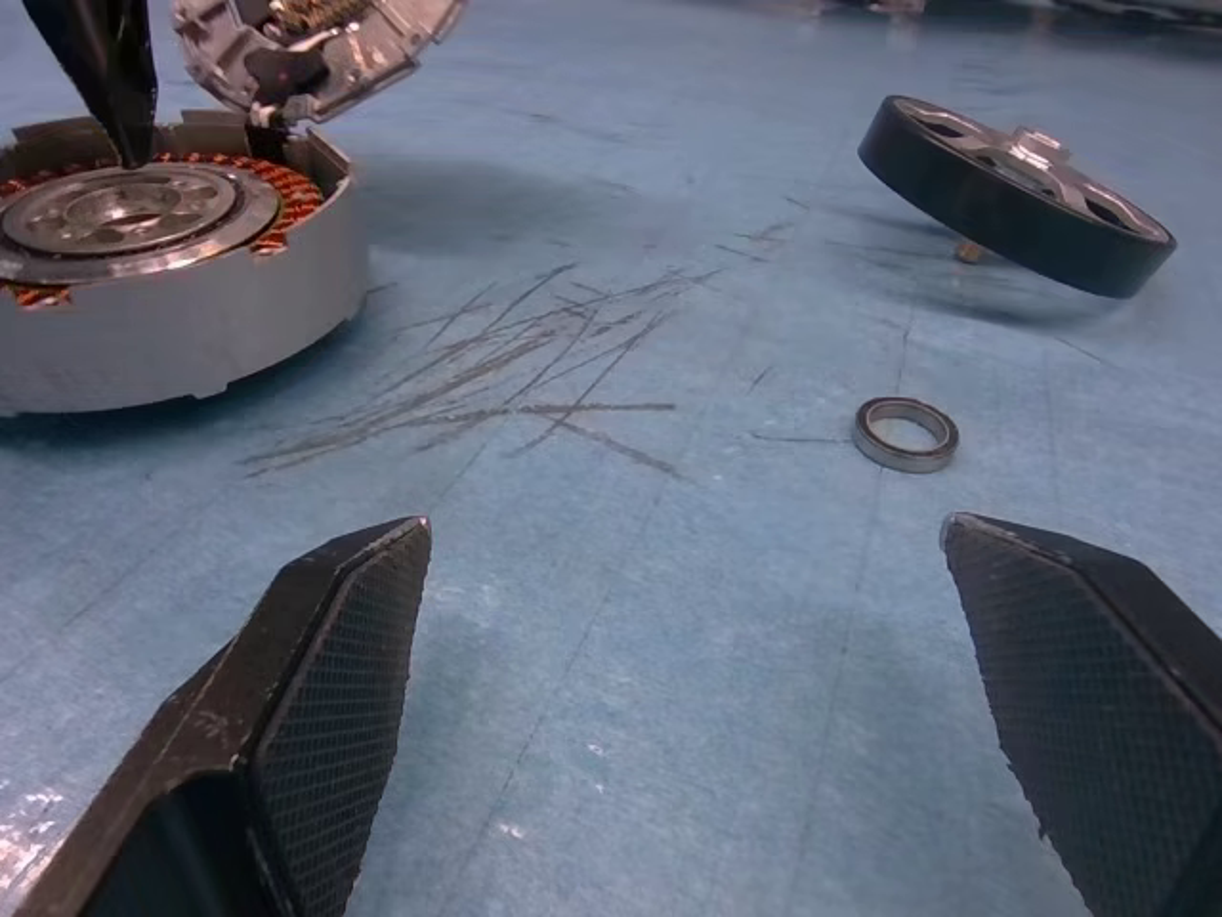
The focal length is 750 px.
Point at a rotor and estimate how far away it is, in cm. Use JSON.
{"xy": [1012, 191], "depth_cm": 17.7}
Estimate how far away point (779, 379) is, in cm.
17.3
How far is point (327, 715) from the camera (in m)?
0.069
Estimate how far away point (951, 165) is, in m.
0.182
